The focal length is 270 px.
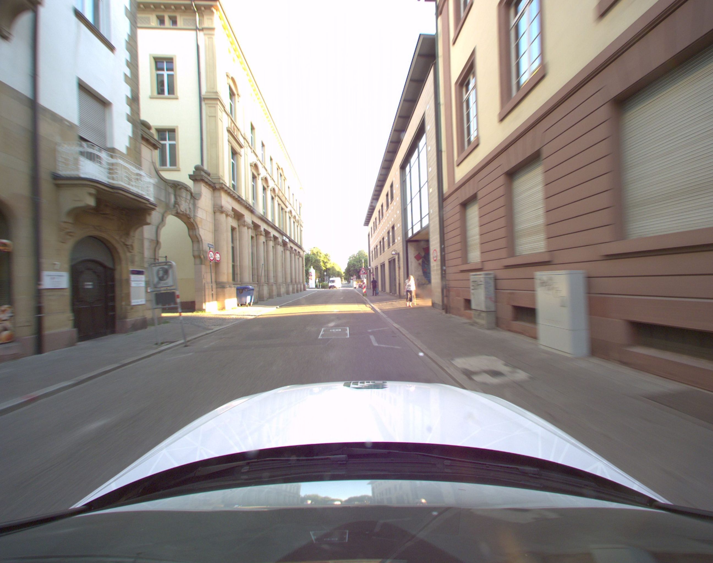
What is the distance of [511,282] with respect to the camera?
6727 millimetres

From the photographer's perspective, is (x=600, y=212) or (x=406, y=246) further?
(x=406, y=246)

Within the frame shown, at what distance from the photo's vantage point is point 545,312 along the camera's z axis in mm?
5091

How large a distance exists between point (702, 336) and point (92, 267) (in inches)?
510

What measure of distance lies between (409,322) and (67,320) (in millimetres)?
9620

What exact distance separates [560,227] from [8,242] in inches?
456

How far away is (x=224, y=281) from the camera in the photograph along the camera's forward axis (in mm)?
15604

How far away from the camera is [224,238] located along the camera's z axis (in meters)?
15.7

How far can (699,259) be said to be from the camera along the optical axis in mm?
3149

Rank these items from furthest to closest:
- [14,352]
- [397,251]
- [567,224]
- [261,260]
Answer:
[261,260]
[397,251]
[14,352]
[567,224]

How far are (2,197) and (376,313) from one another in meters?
11.4

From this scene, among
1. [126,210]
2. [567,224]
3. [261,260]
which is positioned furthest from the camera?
[261,260]

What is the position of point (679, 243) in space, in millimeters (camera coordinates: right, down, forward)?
(3910, -436, 3277)

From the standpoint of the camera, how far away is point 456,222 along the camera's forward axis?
32.5ft

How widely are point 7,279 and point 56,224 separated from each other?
1.56 metres

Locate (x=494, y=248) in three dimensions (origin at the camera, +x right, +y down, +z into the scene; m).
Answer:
(3.70, -0.88, 7.45)

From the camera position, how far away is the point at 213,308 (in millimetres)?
14556

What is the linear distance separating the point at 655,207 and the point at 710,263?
110 centimetres

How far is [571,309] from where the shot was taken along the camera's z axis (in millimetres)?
4601

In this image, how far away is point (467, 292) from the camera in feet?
29.9

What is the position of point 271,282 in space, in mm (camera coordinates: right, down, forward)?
(-8668, 260, 25812)

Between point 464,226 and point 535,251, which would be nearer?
point 535,251

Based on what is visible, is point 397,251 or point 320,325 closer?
point 320,325
